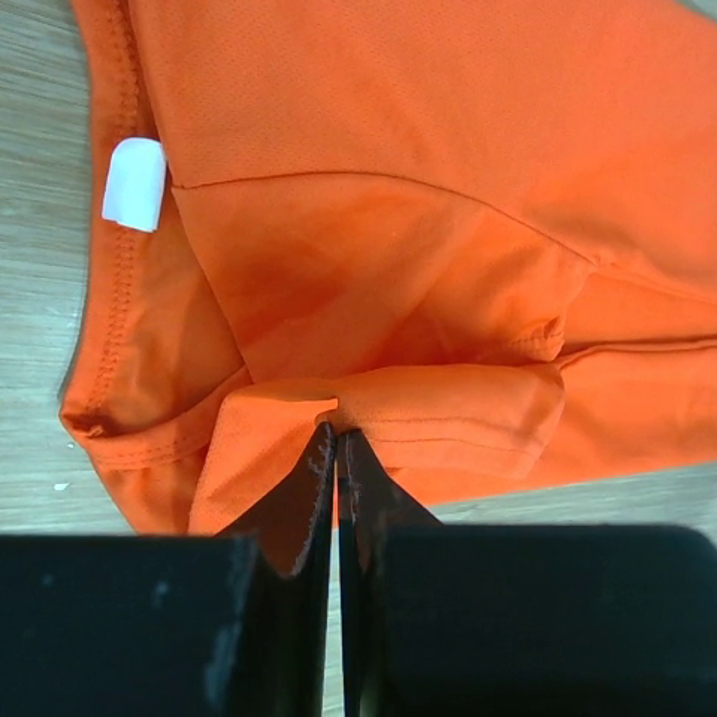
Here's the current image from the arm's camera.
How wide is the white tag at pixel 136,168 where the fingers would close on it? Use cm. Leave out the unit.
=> 1.5
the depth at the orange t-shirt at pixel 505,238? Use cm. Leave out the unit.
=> 23.8
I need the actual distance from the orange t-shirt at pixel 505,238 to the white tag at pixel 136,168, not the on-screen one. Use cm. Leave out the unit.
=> 14.3
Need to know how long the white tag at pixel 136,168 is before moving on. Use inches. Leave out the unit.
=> 1.0
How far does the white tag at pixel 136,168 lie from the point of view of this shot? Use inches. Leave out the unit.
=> 6.7
